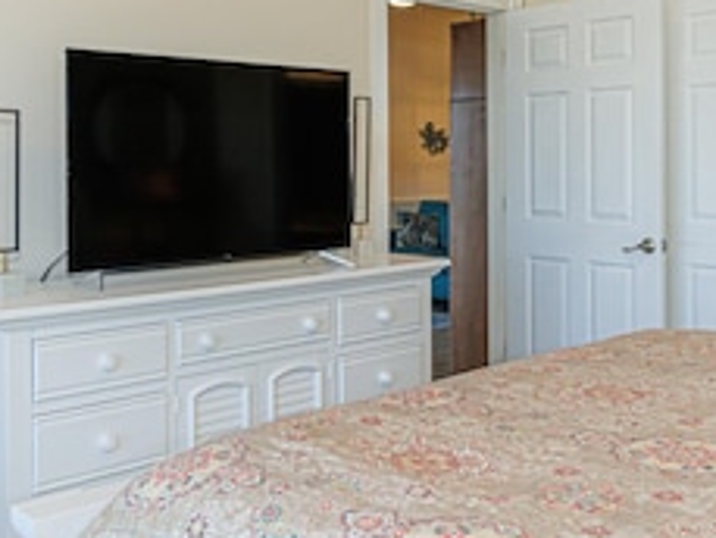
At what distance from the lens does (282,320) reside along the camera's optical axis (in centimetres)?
300

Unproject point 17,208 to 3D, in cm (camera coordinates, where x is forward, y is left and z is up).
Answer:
(282, 104, 19)

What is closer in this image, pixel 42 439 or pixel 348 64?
pixel 42 439

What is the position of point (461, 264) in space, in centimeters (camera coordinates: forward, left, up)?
(483, -52, 4)

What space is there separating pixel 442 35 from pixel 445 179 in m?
1.22

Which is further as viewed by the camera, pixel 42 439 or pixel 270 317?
pixel 270 317

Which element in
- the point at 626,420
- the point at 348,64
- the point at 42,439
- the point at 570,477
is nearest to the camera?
the point at 570,477

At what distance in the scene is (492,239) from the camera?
4556 mm

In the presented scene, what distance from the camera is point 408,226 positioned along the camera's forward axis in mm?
7450

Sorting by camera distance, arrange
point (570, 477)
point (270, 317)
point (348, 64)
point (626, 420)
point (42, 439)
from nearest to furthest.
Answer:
1. point (570, 477)
2. point (626, 420)
3. point (42, 439)
4. point (270, 317)
5. point (348, 64)

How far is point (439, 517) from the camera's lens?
121cm

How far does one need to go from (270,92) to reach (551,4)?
1.73m

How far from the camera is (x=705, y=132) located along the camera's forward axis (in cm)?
391

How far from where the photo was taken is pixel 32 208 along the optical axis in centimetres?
289

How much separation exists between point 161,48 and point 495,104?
6.24 feet

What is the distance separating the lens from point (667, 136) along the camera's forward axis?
397 cm

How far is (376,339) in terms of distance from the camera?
10.8ft

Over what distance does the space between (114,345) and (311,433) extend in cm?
116

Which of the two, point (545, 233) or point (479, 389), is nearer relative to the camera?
point (479, 389)

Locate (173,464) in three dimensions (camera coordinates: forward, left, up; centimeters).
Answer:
(147, 29, -30)

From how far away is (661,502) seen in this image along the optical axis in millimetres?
1294

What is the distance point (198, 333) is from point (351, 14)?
1600 mm

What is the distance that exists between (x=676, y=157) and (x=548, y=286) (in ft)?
2.60
